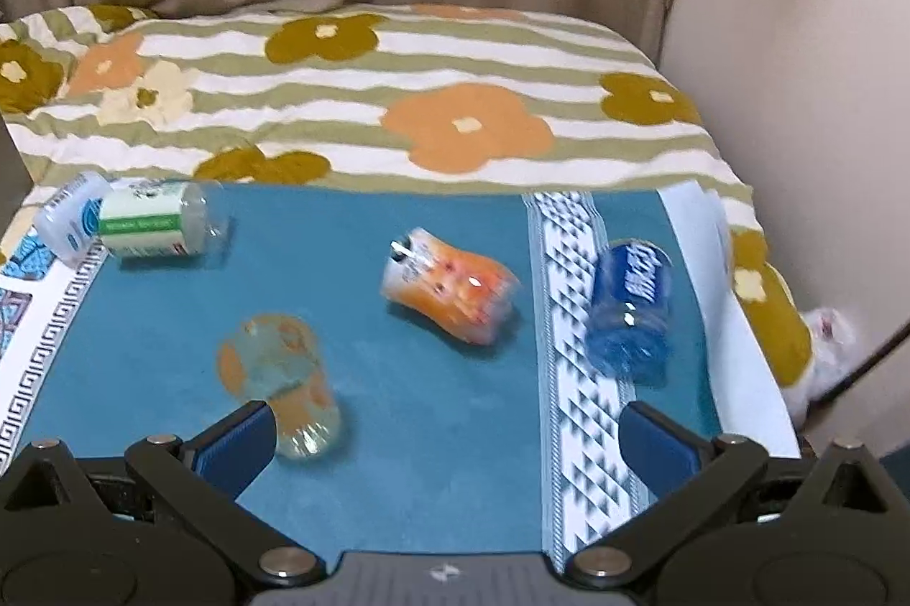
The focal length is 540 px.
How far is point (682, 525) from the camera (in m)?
0.063
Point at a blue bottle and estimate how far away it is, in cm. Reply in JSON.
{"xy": [628, 309], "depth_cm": 34.5}
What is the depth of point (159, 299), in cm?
40.5
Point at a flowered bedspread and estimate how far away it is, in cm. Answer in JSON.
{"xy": [356, 98], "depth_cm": 94.8}
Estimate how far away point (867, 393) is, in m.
0.642
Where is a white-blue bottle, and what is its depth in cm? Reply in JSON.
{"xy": [69, 218], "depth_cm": 39.9}
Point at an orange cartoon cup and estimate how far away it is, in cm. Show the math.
Position in the image: (461, 289)
Edges: (390, 256), (508, 315)
Apparent size = sqrt((508 - 390)**2 + (315 - 256)**2) = 132 px
Physical size ~ 9.2 cm
Distance = focal length * physical size / apparent size = 540 * 9.2 / 132 = 37.6 cm
